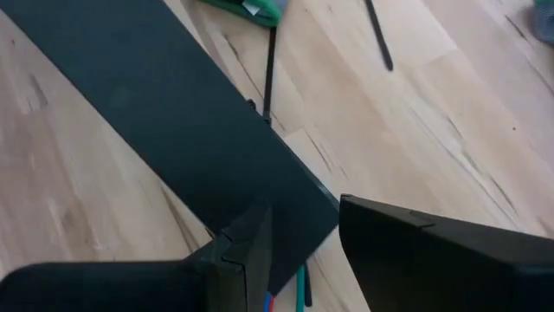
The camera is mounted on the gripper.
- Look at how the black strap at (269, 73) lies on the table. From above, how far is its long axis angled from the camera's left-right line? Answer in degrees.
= 87
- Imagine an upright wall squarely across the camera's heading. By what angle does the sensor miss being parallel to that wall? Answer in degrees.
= 75
